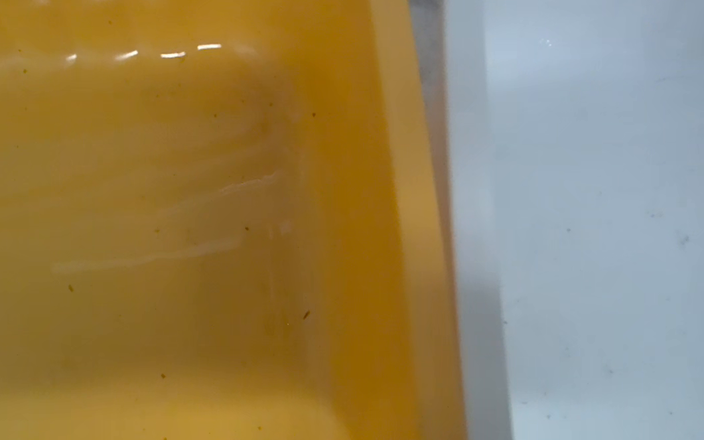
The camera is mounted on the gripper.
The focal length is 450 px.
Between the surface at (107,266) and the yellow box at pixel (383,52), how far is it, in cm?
10.7 cm
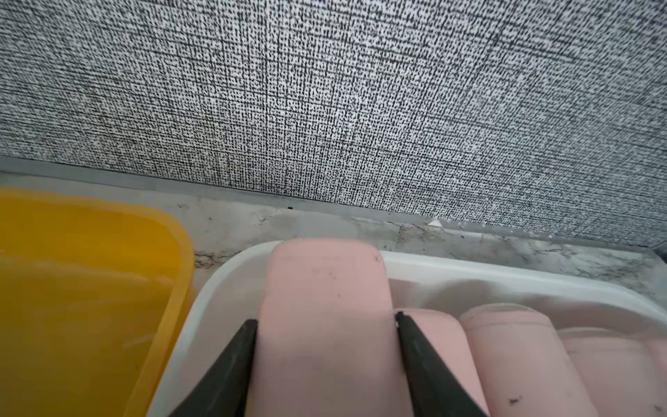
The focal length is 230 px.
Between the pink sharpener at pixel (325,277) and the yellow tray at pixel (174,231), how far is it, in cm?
13.4 cm
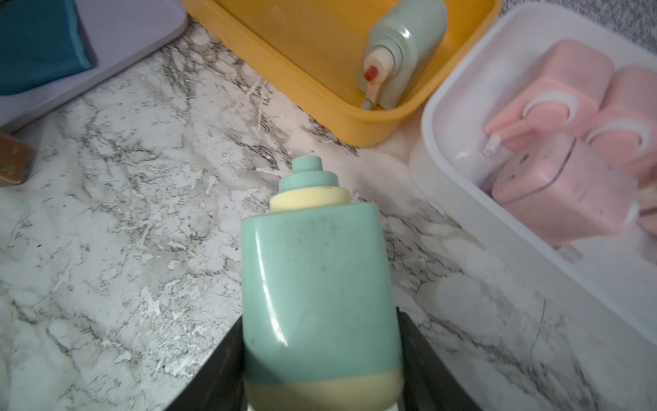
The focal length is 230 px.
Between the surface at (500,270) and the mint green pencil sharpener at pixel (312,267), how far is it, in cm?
23.6 cm
